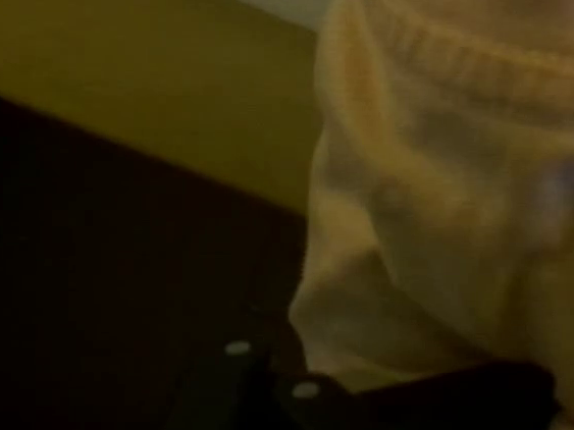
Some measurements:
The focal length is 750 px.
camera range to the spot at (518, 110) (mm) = 109
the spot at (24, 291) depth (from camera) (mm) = 489
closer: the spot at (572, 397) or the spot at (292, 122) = spot at (572, 397)
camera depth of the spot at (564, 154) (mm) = 107
